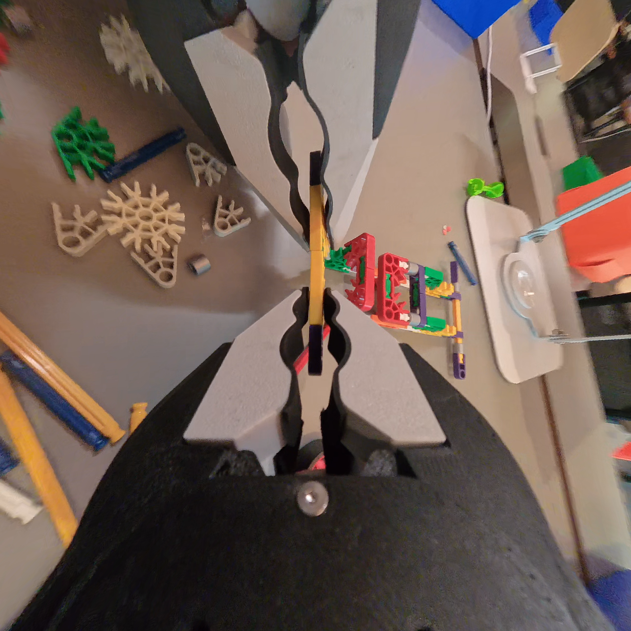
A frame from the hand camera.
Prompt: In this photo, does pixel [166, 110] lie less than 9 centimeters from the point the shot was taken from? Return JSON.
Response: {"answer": false}

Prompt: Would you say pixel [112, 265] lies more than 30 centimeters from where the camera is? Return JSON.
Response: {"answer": false}

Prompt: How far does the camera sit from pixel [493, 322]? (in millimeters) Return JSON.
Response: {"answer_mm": 294}

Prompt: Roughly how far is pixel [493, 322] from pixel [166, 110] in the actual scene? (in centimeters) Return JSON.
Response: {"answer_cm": 34.5}

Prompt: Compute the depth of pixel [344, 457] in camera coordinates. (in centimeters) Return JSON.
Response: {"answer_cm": 15.9}

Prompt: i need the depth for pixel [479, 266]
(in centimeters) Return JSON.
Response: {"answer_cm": 30.1}

